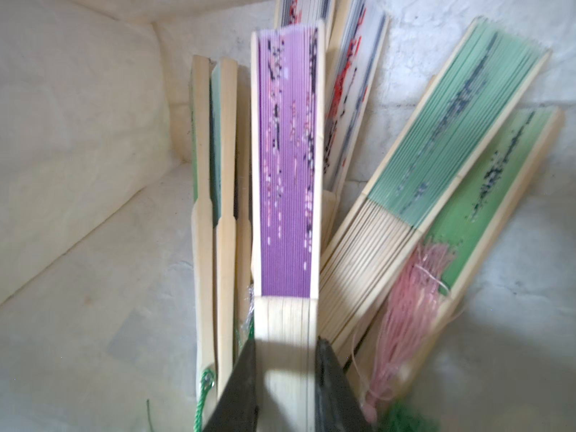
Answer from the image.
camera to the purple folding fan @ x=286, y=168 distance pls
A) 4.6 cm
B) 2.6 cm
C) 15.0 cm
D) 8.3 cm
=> D) 8.3 cm
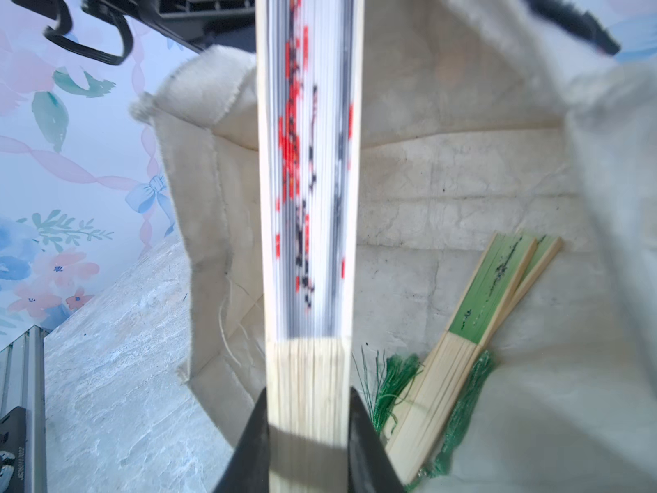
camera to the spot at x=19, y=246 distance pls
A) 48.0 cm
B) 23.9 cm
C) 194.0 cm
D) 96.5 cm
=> A) 48.0 cm
